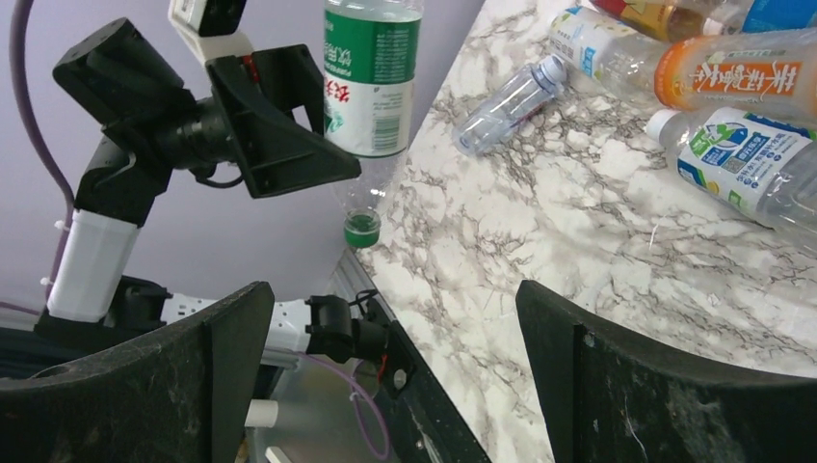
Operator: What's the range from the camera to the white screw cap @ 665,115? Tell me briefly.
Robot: About 37.9 cm from the camera.
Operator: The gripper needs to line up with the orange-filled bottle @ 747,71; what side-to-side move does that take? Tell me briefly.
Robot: 25.8 cm to the right or so.
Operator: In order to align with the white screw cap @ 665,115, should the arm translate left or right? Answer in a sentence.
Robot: For the white screw cap @ 665,115, it's right.
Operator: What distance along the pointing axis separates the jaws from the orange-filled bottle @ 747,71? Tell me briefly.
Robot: Close to 20.4 cm.
